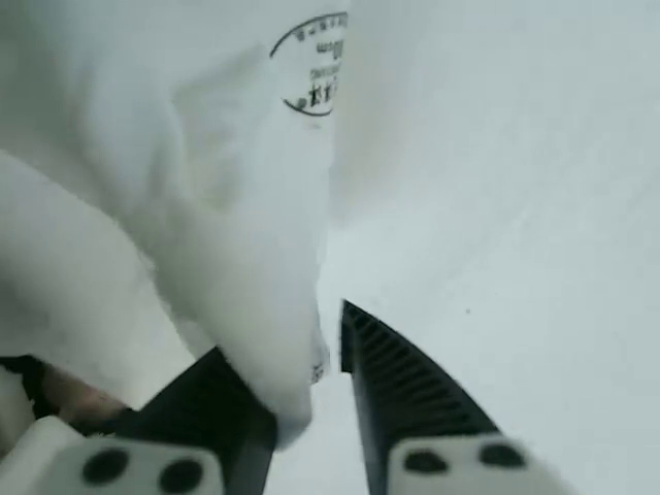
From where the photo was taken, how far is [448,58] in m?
0.117

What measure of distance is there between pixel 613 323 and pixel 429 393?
0.276 feet

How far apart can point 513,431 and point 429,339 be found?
5.1cm

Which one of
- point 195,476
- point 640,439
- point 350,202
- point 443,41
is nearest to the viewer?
point 195,476

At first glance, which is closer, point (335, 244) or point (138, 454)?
point (138, 454)

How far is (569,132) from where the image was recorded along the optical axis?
122 millimetres

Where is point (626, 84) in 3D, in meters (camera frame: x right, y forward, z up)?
(0.071, 0.116, 0.041)

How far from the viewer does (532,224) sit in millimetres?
135

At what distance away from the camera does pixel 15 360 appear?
18.3 centimetres

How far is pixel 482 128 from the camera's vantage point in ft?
0.407

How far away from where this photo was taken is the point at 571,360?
0.155 meters

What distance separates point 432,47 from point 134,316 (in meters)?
0.132

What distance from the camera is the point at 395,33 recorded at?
0.116 meters

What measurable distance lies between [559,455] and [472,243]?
0.096m

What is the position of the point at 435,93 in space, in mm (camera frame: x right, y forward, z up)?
(25, 122, 40)

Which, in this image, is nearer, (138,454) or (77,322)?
(138,454)

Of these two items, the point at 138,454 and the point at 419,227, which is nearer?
the point at 138,454

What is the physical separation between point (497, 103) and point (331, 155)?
0.046 meters

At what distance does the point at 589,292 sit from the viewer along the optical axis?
143 millimetres

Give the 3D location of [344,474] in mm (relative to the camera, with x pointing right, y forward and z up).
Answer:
(2, 192, -94)

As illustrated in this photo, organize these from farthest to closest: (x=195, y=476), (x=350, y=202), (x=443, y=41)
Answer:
(x=350, y=202)
(x=443, y=41)
(x=195, y=476)

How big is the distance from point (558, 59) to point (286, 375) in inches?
4.04

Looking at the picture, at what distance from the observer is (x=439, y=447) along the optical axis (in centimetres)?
7.9
